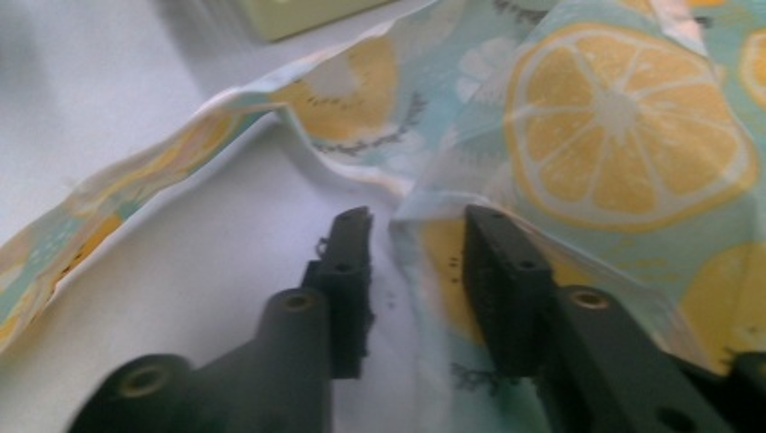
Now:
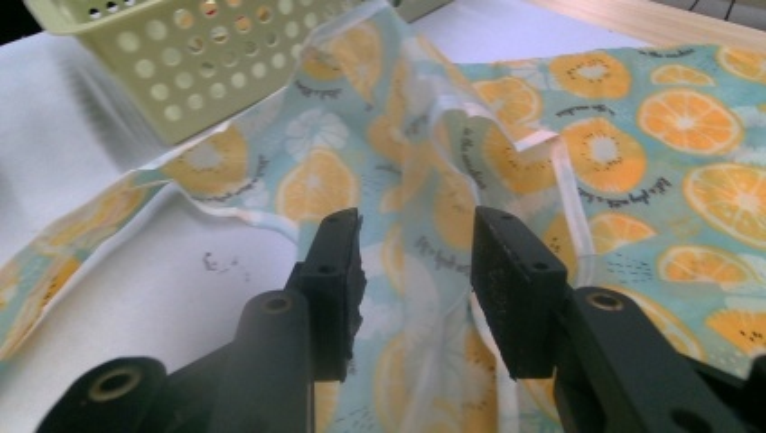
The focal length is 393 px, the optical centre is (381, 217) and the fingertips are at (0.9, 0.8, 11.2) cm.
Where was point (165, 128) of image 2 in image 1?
[265, 16]
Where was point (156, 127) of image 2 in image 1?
[252, 12]
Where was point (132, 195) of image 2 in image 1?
[218, 123]
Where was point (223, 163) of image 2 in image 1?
[357, 93]
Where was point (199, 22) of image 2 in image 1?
out of view
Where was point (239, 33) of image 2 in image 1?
out of view
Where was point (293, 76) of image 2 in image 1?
out of view
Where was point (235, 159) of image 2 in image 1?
[377, 90]
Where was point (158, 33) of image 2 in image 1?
out of view
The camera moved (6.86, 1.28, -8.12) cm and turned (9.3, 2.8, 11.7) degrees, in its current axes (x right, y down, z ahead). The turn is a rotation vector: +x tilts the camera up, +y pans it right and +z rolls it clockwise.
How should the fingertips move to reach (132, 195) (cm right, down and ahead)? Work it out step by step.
In image 1: (218, 123)
Lens distortion: small
Without the rotation = (218, 123) rotated by (-9.3, -2.8, -11.7) degrees = (189, 223)
Disparity in x = 189 - 132 = 57 px
Pixels from centre = 189 - 381 = -192 px
Depth = (focal length * move right - pixels from centre * move ahead) / disparity = (393 * 6.86 - (-192) * (-8.12)) / 57 = (2695.98 - 1559.04) / 57 = 1136.94 / 57 = 19.9 cm
Right of the camera = (x - centre x) * depth / focal length = (132 - 381) * 19.9 / 393 = -12.6 cm
Down from the camera = (y - centre y) * depth / focal length = (195 - 217) * 19.9 / 393 = -1.1 cm
From the fingertips = (right, down, depth) - fingertips = (-12.6, -1.1, 19.9) - (0.9, 0.8, 11.2) = (-13.5, -1.9, 8.7) cm
Between the fingers? no
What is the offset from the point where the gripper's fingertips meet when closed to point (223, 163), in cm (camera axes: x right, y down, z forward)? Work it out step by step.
In image 1: (357, 93)
Lens distortion: small
Without the rotation = (357, 93) rotated by (-9.3, -2.8, -11.7) degrees = (321, 168)
Disparity in x = 321 - 223 = 98 px
Pixels from centre = 321 - 381 = -60 px
Depth = (focal length * move right - pixels from centre * move ahead) / disparity = (393 * 6.86 - (-60) * (-8.12)) / 98 = (2695.98 - 487.2) / 98 = 2208.78 / 98 = 22.5 cm
Right of the camera = (x - centre x) * depth / focal length = (223 - 381) * 22.5 / 393 = -9.0 cm
Down from the camera = (y - centre y) * depth / focal length = (163 - 217) * 22.5 / 393 = -3.1 cm
From the fingertips = (right, down, depth) - fingertips = (-9.0, -3.1, 22.5) - (0.9, 0.8, 11.2) = (-9.9, -3.9, 11.3) cm
Between the fingers? no
